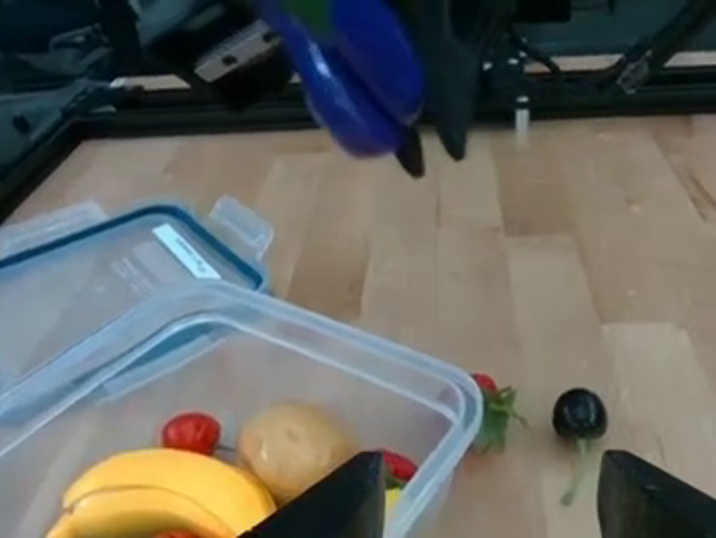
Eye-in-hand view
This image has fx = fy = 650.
direction to move the banana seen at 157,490 to reach the tupperware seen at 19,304, left or right: left
compared to the tupperware, the strawberry seen at 500,394 is more to the right in this shot.
the depth move for the tupperware to reach the banana, relative to the camera, is closer
In this shot, the vertical image direction of the strawberry seen at 500,394 with respect to the tupperware is down.
Vertical direction of the tupperware from the banana in the frame: up
